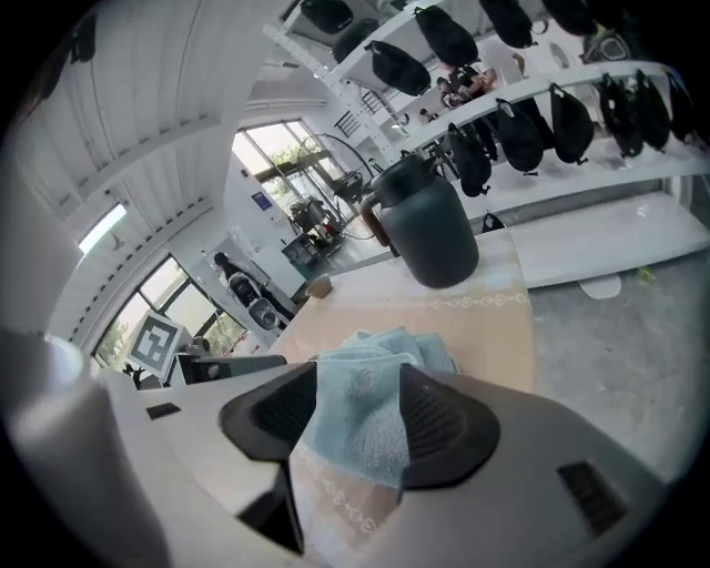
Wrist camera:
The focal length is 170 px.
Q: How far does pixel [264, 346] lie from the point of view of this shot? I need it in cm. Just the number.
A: 230.5
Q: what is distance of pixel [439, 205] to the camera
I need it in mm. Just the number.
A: 207
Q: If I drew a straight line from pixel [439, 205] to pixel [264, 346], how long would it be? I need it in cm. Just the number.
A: 284.8
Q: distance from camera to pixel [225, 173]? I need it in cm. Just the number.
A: 202.6
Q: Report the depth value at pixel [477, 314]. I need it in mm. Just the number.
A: 206
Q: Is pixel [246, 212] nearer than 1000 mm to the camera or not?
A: Nope.
